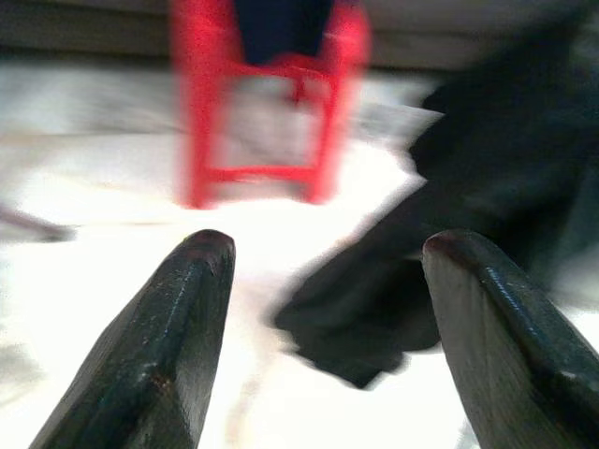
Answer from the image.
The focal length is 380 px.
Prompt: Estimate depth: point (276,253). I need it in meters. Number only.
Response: 0.826

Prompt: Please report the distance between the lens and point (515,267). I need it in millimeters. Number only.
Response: 76

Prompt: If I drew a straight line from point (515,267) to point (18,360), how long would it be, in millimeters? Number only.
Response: 801

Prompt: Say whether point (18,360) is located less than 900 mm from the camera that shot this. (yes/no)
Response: Yes

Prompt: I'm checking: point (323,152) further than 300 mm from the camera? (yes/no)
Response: Yes

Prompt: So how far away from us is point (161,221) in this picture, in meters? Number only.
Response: 0.809

